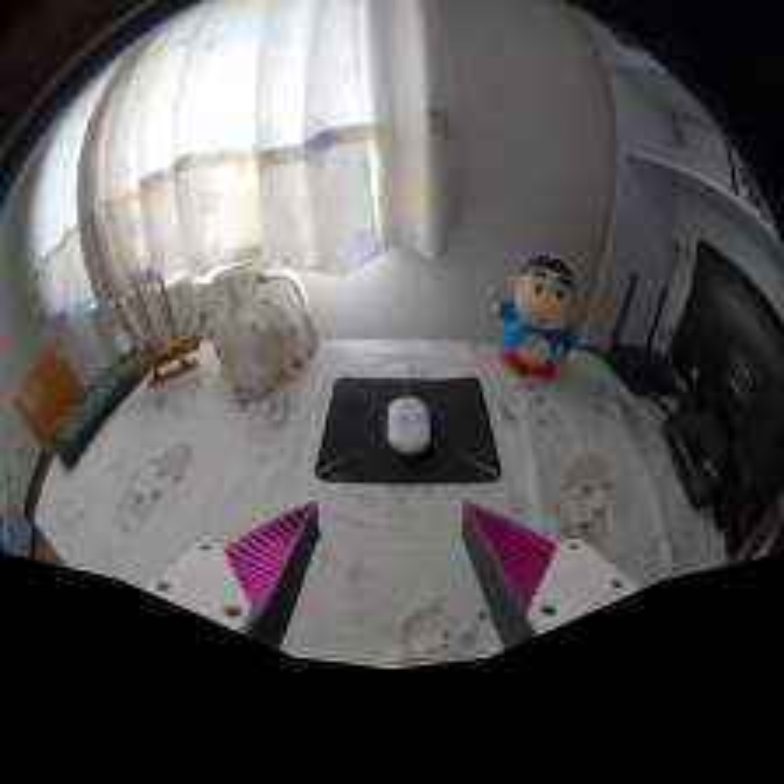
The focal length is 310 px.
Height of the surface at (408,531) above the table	0 millimetres
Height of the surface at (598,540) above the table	0 millimetres
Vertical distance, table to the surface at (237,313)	128 millimetres
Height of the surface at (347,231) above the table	199 millimetres
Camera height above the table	350 millimetres
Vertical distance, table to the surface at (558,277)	205 millimetres
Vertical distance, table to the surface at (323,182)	310 millimetres
